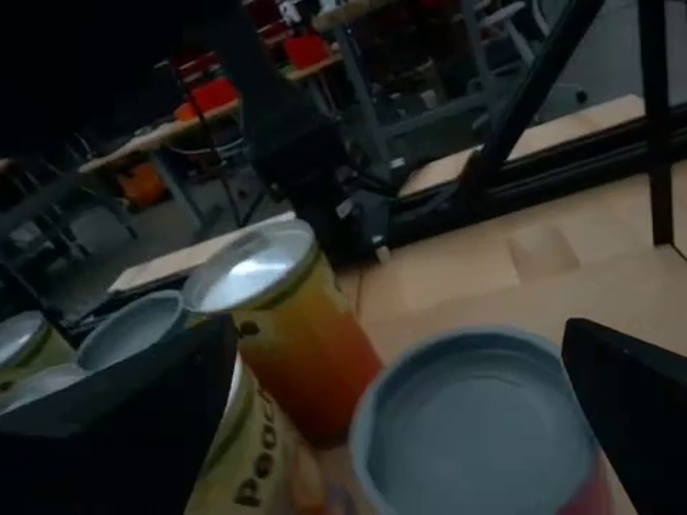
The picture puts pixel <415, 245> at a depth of 0.45 m.
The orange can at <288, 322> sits 0.20 m from the camera.
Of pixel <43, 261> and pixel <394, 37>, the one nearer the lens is pixel <394, 37>.
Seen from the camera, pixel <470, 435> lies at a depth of 0.13 m.
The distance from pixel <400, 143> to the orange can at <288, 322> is 2.90 m.
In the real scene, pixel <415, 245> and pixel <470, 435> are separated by 0.32 m, point to point.
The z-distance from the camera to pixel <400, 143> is 2.97 m.
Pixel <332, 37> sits 2.59 m from the camera.
